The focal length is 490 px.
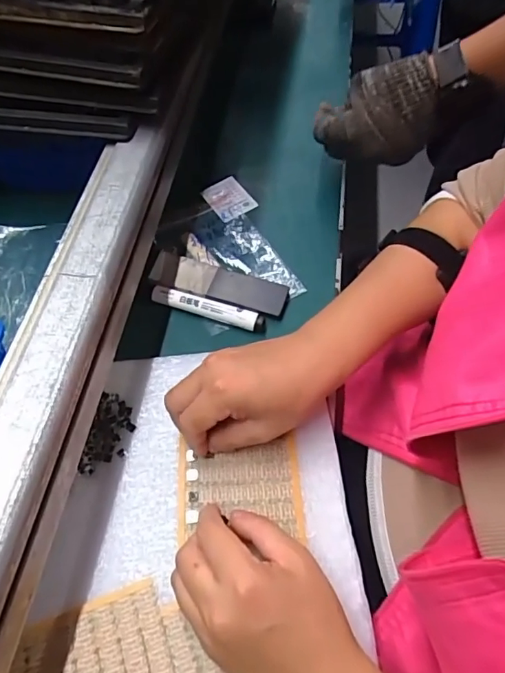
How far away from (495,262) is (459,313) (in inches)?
1.42

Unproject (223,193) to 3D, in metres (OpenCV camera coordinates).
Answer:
(-0.032, -0.157, 0.518)

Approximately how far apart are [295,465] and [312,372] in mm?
78

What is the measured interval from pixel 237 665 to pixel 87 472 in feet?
0.515

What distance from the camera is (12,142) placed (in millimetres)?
453

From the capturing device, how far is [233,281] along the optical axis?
1.492 ft

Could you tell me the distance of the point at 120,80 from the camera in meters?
0.353

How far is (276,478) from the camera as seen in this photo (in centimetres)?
36.7

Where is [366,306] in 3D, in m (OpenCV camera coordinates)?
(0.081, -0.023, 0.356)

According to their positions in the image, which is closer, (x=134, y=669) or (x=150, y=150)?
(x=134, y=669)

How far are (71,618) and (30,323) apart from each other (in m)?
0.187

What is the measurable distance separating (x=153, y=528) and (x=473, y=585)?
21.3cm

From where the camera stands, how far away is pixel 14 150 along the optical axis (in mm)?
463

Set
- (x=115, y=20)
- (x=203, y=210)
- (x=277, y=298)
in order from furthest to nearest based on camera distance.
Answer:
(x=203, y=210), (x=277, y=298), (x=115, y=20)

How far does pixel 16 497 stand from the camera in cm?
25.4

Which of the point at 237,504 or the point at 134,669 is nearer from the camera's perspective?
the point at 134,669

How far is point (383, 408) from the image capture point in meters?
0.421

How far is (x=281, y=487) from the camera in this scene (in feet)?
1.192

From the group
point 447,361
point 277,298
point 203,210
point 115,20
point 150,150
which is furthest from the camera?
point 203,210

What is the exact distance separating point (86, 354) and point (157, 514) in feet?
0.425

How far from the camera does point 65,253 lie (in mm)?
334

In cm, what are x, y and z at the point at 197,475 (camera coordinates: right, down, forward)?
(-4.0, 9.8, 36.4)

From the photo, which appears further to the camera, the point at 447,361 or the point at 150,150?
the point at 150,150
